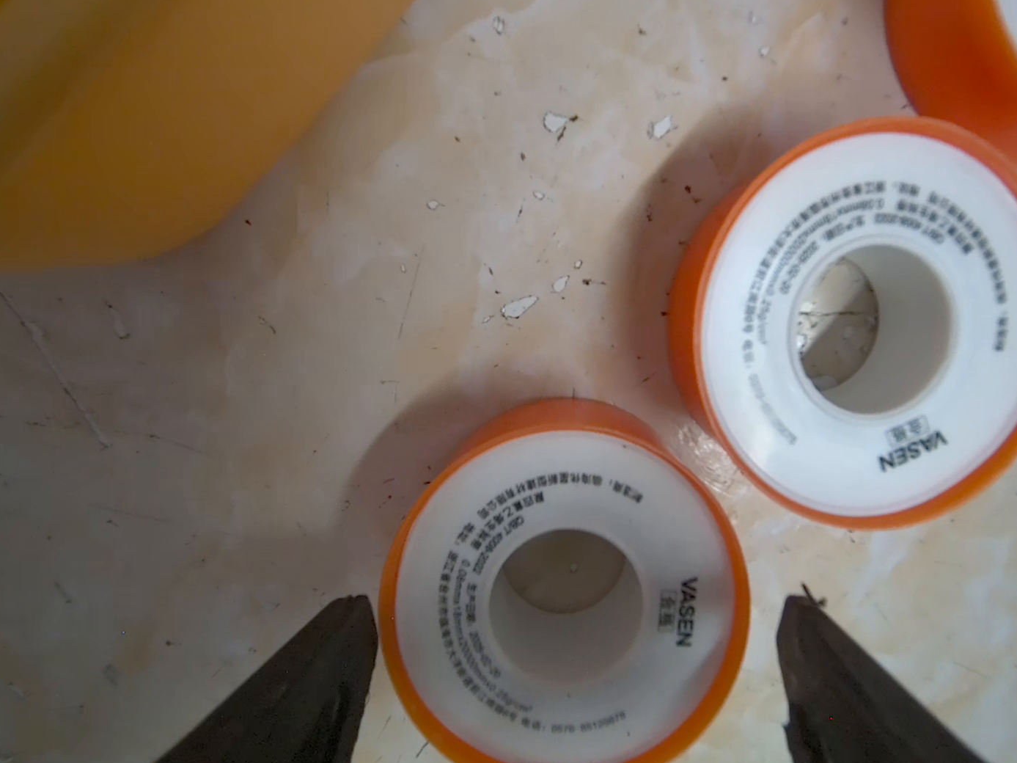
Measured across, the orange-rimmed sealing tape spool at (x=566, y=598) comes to 69 mm.
